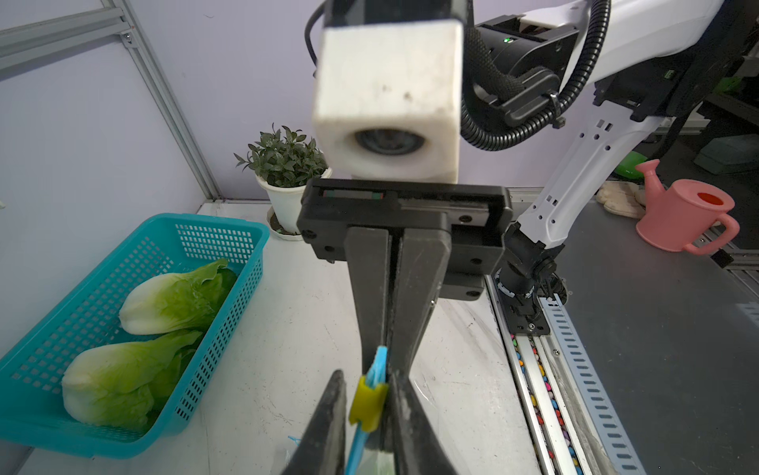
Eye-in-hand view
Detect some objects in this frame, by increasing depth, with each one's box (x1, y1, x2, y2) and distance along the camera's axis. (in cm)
- green bok choy: [61, 330, 202, 431]; 34.7 cm
- green bok choy: [119, 258, 237, 335]; 43.1 cm
- green potted plant: [234, 124, 332, 234]; 54.4 cm

